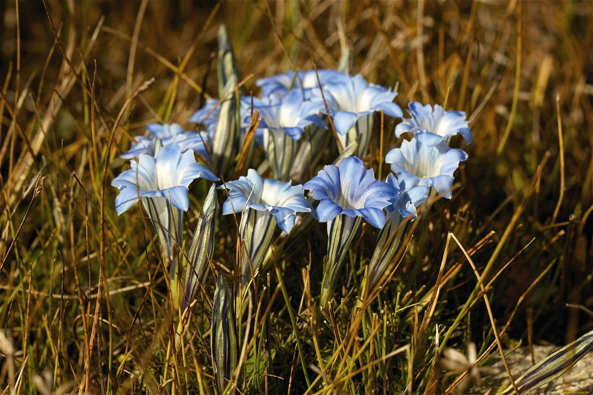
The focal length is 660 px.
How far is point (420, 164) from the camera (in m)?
0.222
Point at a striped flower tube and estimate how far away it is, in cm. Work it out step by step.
Location: (161, 194)
Opposite edges: (158, 140), (175, 304)
Size in pixels = √((175 − 158)² + (304 − 140)²) = 165 px
Physical size ≈ 5.4 cm
Depth = focal length × physical size ÷ size in pixels = 660 × 5.4 ÷ 165 = 21.6 cm
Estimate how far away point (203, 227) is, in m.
0.202
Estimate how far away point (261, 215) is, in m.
0.205
